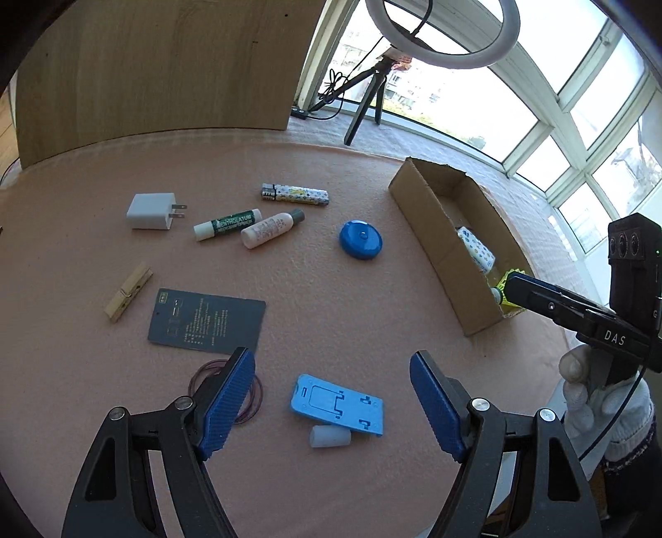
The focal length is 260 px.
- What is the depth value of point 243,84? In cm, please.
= 28.2
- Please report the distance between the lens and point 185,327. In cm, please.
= 18.1
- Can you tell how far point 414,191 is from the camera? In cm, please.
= 32.2
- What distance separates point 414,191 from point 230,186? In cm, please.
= 24.0
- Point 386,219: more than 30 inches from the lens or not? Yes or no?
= No.
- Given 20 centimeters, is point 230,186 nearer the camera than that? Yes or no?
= No.
